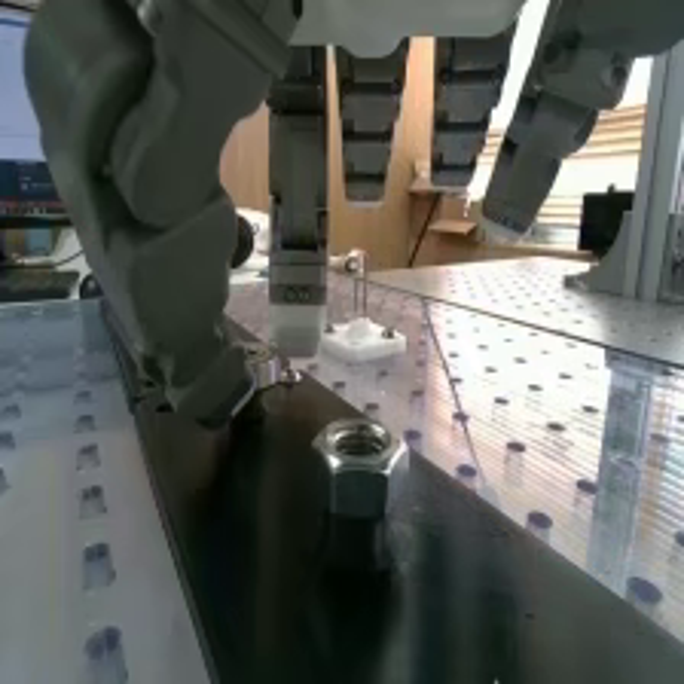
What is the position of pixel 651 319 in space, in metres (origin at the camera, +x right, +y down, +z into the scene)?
(0.234, -0.012, 0.318)

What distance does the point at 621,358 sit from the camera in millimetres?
229

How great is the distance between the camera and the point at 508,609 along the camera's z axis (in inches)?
2.98

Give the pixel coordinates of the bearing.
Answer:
(273, 367)

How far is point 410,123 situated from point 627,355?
3264 mm

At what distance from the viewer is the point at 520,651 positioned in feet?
0.22

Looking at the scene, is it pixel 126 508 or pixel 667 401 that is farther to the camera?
pixel 667 401

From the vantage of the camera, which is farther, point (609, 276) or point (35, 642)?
point (609, 276)

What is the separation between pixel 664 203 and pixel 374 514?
0.41 metres

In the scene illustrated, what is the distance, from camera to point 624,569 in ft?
0.31

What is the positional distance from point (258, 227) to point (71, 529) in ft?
3.59

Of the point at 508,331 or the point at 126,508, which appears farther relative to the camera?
the point at 508,331

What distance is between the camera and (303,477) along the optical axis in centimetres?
11.2

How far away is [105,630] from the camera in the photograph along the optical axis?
80 millimetres

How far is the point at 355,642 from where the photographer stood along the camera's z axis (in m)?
0.07

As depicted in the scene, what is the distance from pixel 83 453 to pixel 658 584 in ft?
0.53

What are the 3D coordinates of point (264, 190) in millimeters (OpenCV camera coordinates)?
(-508, -697, 2582)

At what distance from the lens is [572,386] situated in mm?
193
